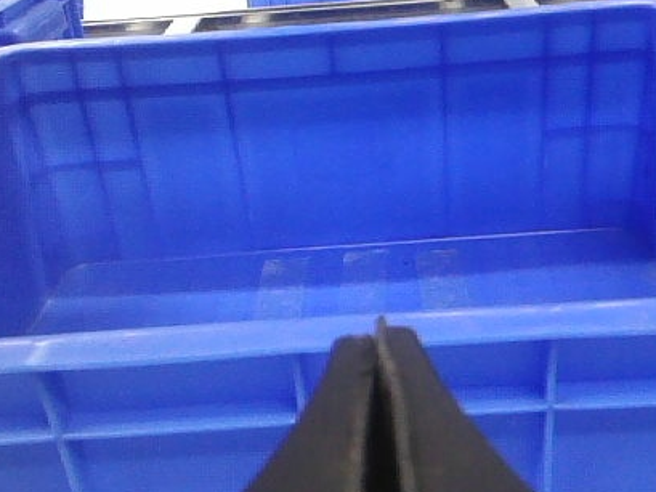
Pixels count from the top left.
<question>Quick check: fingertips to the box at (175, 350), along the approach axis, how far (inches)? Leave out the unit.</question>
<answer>3.2</answer>
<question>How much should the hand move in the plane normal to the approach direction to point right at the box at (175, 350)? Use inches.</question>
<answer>left by 2.1; down by 1.8</answer>
